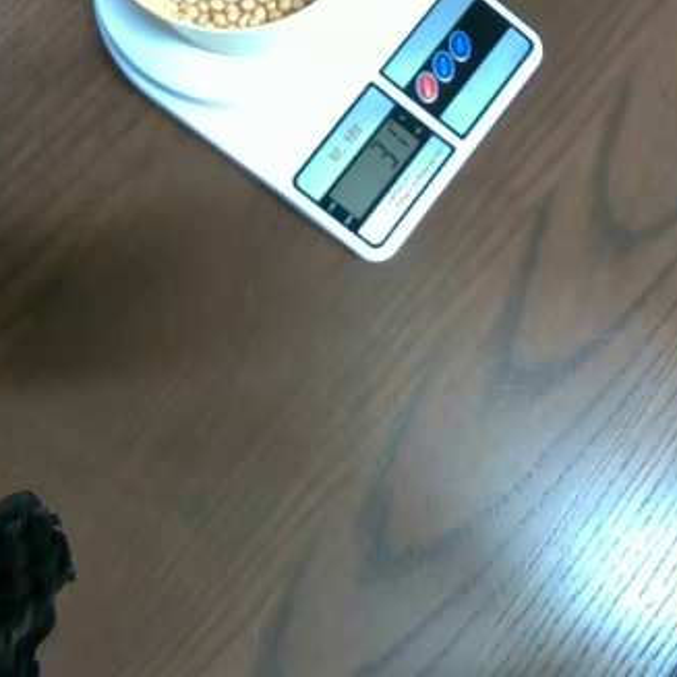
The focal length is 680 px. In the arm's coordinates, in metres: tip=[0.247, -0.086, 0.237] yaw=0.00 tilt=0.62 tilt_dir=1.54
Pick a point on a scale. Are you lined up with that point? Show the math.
Scale: pixel (350, 114)
Where the gripper would land if it went straight down: (369, 454)
Gap right in the image ≈ -0.012 m
Gap up in the image ≈ 0.170 m
Image right, in the arm's axes = (cos(yaw), sin(yaw)) = (cos(0.00), sin(0.00)) = (1.000, 0.000)
Image up, in the arm's axes = (-sin(yaw), cos(yaw)) = (0.000, 1.000)
Move = gap right × image right + gap up × image up = -0.012 × (1.000, 0.000) + 0.170 × (0.000, 1.000) = (-0.012, 0.170) m
Target = tip + move = (0.247, -0.086) + (-0.012, 0.170) = (0.235, 0.084) m
Length of the move = √((-0.012)² + 0.170²) = 0.170 m
Lined up (within 0.02 m)? 0.170 ≥ 0.02, so no
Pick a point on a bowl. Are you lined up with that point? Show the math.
Bowl: pixel (232, 42)
Where the gripper would land if it went straight down: (369, 454)
Gap right in the image ≈ -0.063 m
Gap up in the image ≈ 0.180 m
Image right, in the arm's axes = (cos(yaw), sin(yaw)) = (cos(0.00), sin(0.00)) = (1.000, 0.000)
Image up, in the arm's axes = (-sin(yaw), cos(yaw)) = (0.000, 1.000)
Move = gap right × image right + gap up × image up = -0.063 × (1.000, 0.000) + 0.180 × (0.000, 1.000) = (-0.063, 0.180) m
Target = tip + move = (0.247, -0.086) + (-0.063, 0.180) = (0.184, 0.094) m
Length of the move = √((-0.063)² + 0.180²) = 0.191 m
Lined up (within 0.02 m)? 0.191 ≥ 0.02, so no
